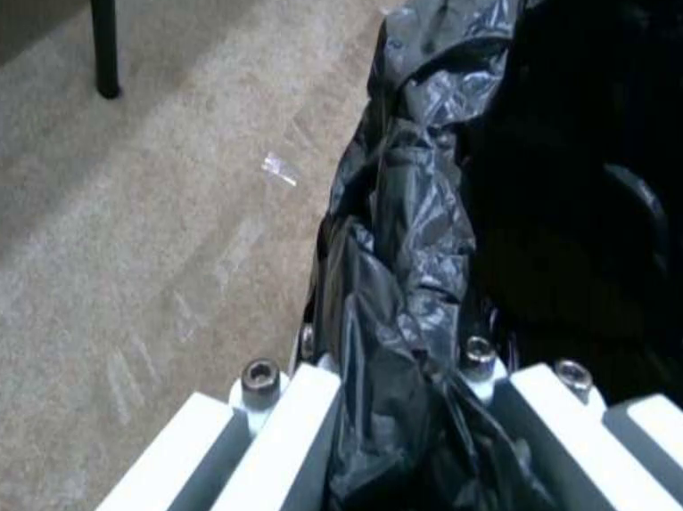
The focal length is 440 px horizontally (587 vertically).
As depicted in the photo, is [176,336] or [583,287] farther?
[176,336]

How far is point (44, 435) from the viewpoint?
1.258 feet

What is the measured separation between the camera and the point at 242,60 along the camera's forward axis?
0.656m

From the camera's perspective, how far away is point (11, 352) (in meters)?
0.398

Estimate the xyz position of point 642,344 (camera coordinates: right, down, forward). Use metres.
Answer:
(0.157, 0.035, 0.226)

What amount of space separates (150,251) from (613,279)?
44.0cm

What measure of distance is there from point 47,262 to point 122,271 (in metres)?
0.070

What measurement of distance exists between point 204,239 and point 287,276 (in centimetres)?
10.3

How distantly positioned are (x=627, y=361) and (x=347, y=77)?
589 millimetres

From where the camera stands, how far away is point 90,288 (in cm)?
44.7

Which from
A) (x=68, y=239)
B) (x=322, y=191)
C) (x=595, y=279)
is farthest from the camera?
(x=322, y=191)

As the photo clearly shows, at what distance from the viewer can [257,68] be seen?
661 mm

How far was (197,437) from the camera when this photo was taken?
75mm

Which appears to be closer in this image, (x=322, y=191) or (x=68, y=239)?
(x=68, y=239)

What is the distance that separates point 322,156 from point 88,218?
1.012 ft

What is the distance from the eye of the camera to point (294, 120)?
647mm

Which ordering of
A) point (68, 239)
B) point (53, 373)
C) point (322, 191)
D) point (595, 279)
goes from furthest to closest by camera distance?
point (322, 191) → point (68, 239) → point (53, 373) → point (595, 279)

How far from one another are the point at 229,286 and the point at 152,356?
0.101 meters

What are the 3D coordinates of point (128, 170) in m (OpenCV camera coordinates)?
(-0.251, -0.076, 0.514)

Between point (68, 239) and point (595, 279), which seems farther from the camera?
point (68, 239)

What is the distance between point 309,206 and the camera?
1.954 feet

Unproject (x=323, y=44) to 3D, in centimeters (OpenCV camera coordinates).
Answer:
(-3.1, -27.3, 74.5)

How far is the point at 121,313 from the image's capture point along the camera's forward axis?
44.9 cm
